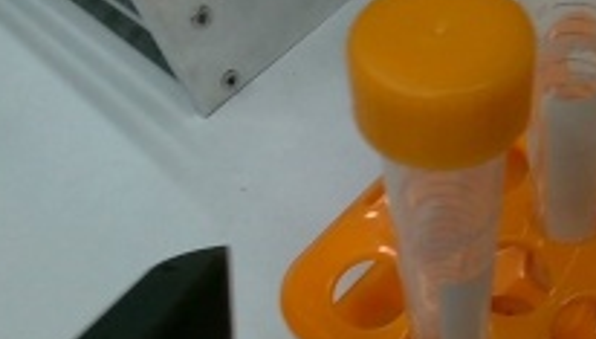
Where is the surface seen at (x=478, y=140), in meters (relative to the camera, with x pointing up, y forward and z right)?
(0.003, 0.066, 0.019)

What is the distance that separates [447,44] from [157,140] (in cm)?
20.6

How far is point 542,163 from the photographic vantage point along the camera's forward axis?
0.398ft

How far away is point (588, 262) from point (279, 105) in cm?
14.9

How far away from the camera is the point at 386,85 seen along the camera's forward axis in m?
0.066

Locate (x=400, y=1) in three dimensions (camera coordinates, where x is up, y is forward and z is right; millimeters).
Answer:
(19, 71, 12)

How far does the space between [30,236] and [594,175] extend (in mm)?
204

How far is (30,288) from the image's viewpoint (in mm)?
233

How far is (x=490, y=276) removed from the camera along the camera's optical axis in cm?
9.7

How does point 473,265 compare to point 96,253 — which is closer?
point 473,265

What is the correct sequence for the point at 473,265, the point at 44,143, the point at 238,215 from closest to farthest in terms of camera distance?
1. the point at 473,265
2. the point at 238,215
3. the point at 44,143

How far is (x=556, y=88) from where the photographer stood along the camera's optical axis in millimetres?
105

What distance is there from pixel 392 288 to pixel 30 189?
0.174 meters

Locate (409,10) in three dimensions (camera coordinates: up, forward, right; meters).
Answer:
(0.017, 0.070, 0.012)

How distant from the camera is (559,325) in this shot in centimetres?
12.5

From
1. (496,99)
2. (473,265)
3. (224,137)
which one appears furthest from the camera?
(224,137)

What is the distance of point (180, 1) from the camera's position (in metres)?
0.227

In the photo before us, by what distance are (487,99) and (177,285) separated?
4.6cm

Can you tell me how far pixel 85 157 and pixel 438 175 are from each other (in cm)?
21.8

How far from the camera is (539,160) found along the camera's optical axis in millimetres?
122

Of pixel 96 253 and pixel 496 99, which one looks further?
pixel 96 253

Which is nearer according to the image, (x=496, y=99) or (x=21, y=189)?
(x=496, y=99)

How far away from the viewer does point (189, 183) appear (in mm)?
242
